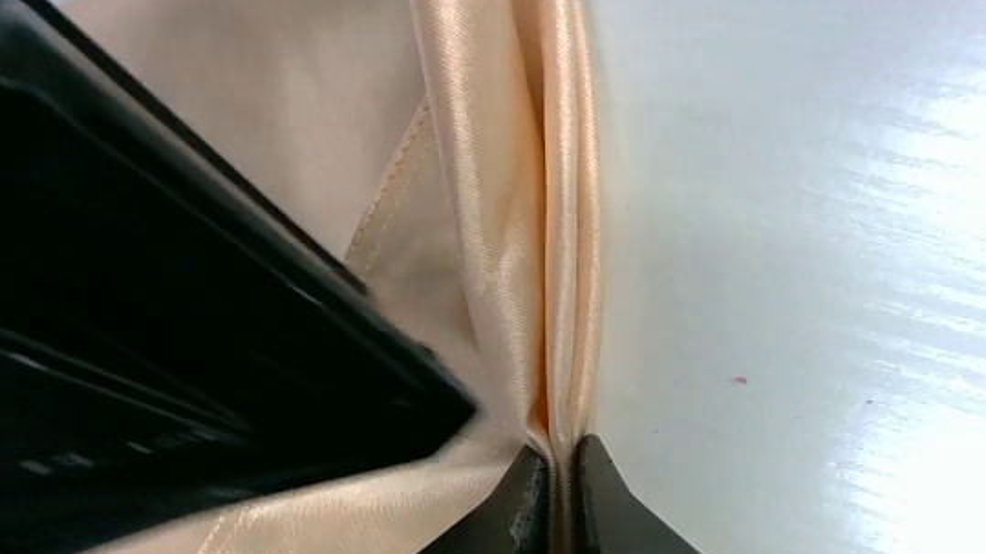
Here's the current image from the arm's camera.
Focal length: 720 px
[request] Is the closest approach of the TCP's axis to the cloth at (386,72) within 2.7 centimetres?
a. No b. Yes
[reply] a
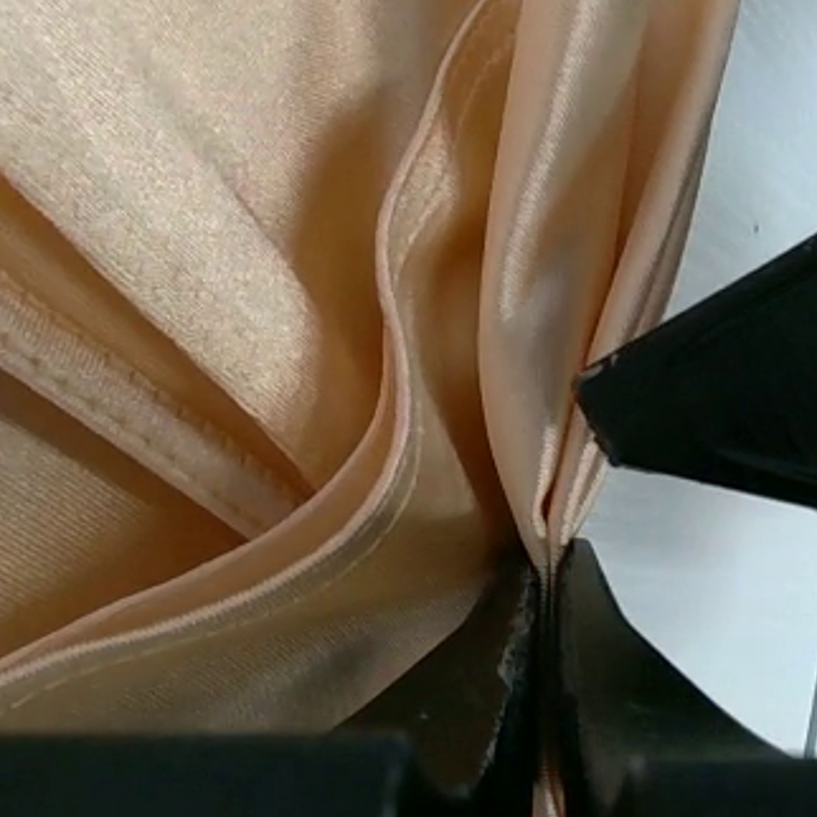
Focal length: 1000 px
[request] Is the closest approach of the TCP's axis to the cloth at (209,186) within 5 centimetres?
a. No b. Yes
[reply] a
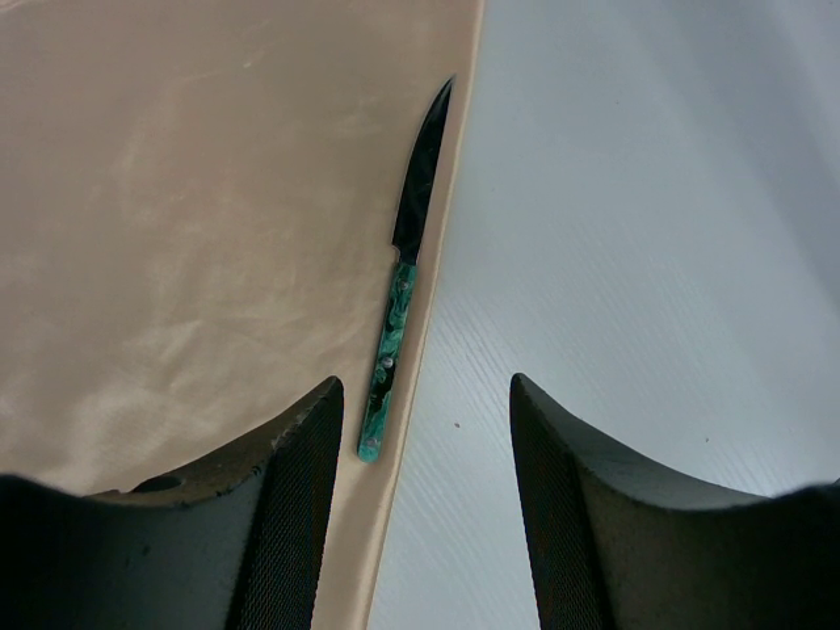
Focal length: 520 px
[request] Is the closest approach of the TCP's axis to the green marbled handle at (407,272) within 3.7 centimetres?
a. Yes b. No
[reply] b
